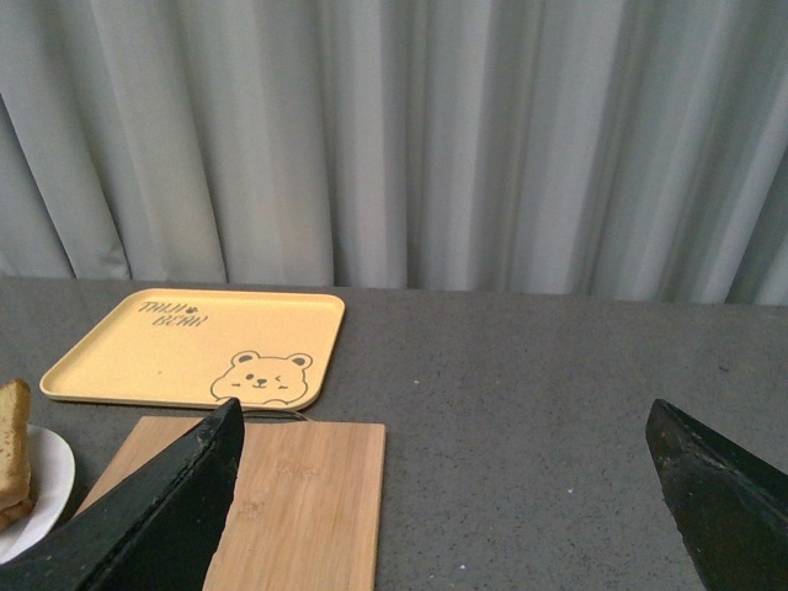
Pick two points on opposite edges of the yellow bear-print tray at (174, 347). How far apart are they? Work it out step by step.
Physical size ≈ 30.7 cm
Opposite edges: (76, 344), (330, 353)
Size in the image = √((330 - 76)² + (353 - 344)²) = 254 px
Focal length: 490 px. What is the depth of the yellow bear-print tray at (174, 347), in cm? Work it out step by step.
Distance = focal length × physical size / size in the image = 490 × 30.7 / 254 = 59.2 cm
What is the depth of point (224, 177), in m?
0.666
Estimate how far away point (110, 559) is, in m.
0.061
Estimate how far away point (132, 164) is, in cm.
62.3
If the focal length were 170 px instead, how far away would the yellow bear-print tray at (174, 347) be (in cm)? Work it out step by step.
Distance = focal length × physical size / size in the image = 170 × 30.7 / 254 = 20.5 cm
